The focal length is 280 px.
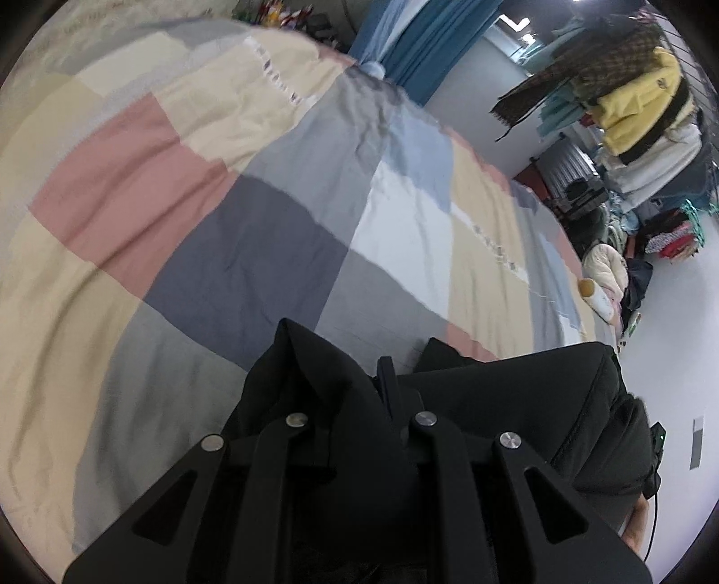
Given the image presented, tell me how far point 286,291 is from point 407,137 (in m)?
0.373

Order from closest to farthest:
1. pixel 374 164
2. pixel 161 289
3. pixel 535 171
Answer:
pixel 161 289 < pixel 374 164 < pixel 535 171

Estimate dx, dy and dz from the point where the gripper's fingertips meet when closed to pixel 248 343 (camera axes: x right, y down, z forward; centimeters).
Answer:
(-9.0, 0.4, 8.4)

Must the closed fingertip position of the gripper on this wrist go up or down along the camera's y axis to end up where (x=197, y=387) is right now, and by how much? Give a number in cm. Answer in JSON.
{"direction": "down", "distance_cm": 3.2}

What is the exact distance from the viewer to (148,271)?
18.8 cm

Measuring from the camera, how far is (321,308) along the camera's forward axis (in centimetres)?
26.7

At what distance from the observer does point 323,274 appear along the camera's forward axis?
278 millimetres

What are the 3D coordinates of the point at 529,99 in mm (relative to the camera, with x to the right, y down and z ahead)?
(734, -838, 777)

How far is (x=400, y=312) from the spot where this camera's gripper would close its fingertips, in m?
0.193

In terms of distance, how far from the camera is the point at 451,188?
451mm

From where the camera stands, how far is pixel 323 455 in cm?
7.1

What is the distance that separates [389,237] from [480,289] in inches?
6.86

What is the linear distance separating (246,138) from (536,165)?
7.081 feet

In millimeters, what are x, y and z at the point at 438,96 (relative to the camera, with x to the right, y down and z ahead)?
(570, -1398, 1501)

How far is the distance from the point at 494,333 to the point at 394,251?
0.206 m

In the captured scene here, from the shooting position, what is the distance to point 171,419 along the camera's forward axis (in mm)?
149

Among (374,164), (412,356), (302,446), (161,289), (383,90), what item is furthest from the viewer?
(383,90)

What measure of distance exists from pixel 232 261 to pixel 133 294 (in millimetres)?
97

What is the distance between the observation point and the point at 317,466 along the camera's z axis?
0.067 meters

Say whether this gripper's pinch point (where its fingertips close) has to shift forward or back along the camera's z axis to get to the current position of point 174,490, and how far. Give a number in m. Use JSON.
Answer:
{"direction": "back", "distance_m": 0.084}

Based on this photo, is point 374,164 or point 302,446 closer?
point 302,446

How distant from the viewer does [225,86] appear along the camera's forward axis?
25.0 cm

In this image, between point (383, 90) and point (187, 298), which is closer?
point (187, 298)

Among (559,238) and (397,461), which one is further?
(559,238)

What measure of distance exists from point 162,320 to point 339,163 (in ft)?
0.903

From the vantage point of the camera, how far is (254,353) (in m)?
0.214

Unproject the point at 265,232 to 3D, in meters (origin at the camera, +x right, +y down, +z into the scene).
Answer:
(-0.089, -0.063, 0.253)
